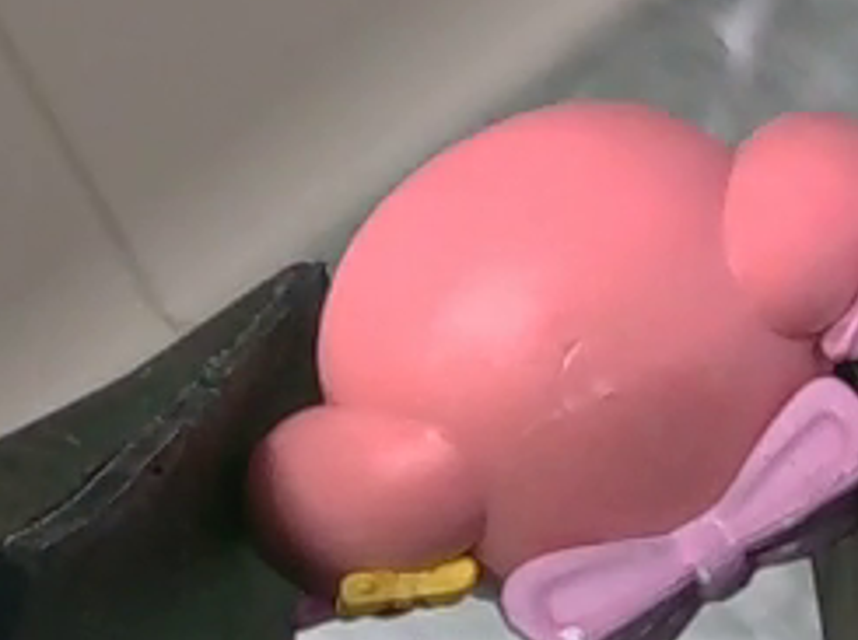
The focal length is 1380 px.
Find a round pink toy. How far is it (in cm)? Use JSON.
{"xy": [590, 330], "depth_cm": 11.0}
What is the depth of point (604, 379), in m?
0.109
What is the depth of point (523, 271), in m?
0.112
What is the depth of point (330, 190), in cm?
37.2
